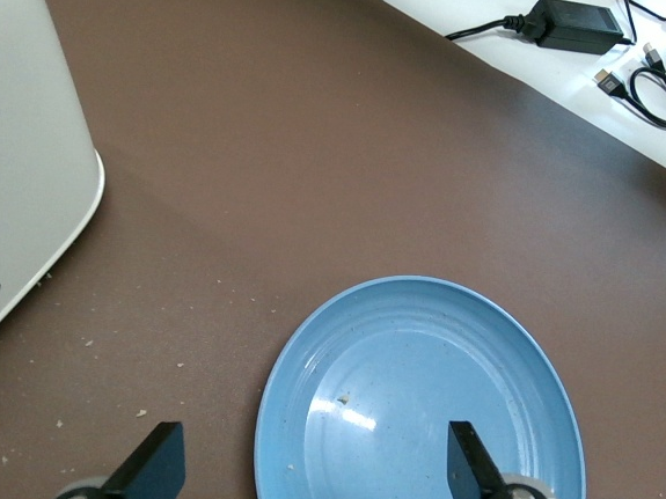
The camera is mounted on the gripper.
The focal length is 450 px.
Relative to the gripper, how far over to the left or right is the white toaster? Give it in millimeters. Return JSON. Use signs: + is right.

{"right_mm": -114}

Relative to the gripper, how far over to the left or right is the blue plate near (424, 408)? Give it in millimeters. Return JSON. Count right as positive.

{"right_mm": 58}

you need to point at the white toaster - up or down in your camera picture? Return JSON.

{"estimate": "up"}

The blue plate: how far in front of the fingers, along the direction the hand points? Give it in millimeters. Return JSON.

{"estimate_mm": 108}

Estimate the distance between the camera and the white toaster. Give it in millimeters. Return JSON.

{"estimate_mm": 167}

